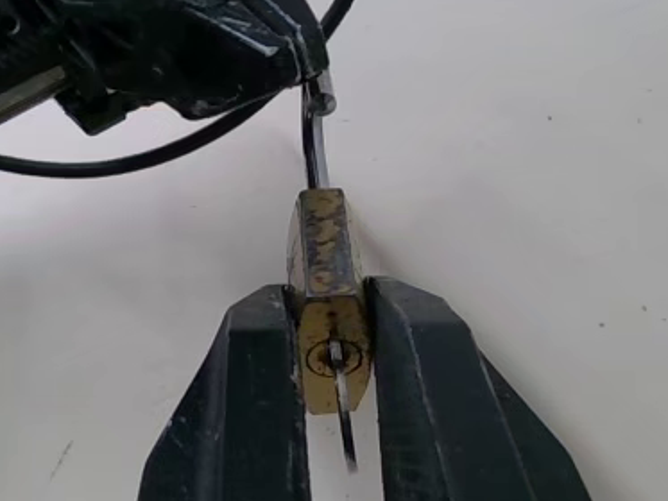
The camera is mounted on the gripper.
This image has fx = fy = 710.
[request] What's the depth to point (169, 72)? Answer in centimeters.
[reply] 11.2 centimeters
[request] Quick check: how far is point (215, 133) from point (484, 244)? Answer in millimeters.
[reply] 132 millimeters
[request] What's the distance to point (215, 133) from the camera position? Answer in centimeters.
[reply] 31.4 centimeters
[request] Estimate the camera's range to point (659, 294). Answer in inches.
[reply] 8.8 inches
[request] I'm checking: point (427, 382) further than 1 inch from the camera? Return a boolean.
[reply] True
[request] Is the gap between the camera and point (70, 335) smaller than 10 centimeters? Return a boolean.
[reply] False
